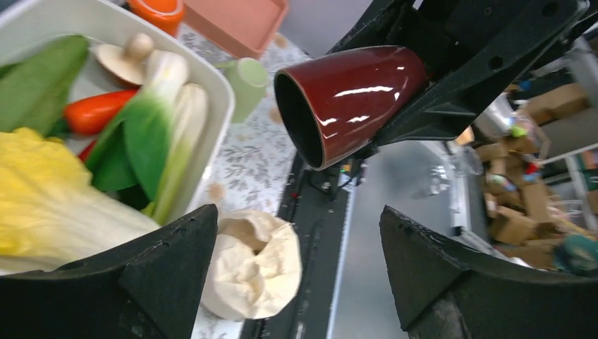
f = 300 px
Prompt: If a vertical line swept across the image from right to left, which would it hit last: the orange mug located at 154,14 or the pale green mug located at 245,73?
Response: the orange mug

Prompt: In a mirrored copy of this image, which would be further left, the pale green mug located at 245,73 or the orange mug located at 154,14?
Response: the pale green mug

